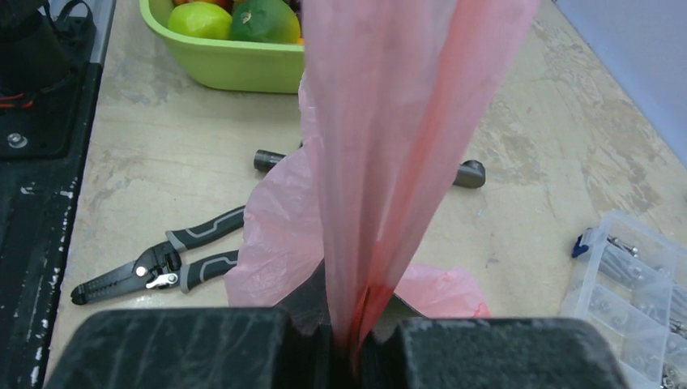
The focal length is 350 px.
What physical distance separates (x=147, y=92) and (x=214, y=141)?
100 millimetres

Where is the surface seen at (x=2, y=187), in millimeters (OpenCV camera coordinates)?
(-295, -10, 295)

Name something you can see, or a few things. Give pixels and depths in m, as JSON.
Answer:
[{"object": "bag", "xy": [390, 121], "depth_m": 0.073}]

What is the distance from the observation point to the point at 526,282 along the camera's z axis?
0.336 metres

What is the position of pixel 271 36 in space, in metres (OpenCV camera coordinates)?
(-0.074, -0.154, 0.333)

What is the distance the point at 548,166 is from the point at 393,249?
41.1 cm

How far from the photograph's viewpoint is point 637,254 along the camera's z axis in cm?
36.2

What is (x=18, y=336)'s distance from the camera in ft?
0.807

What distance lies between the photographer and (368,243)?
8.0 centimetres

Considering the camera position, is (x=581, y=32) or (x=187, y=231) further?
(x=581, y=32)

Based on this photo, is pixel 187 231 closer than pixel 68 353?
No

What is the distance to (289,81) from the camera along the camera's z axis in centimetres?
37.9

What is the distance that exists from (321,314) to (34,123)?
39.0cm

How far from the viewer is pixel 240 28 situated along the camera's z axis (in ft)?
1.102

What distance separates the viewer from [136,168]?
33.0cm

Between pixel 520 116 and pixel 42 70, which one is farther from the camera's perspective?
pixel 520 116

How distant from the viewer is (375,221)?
3.08 inches

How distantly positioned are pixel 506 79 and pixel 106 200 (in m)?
0.503
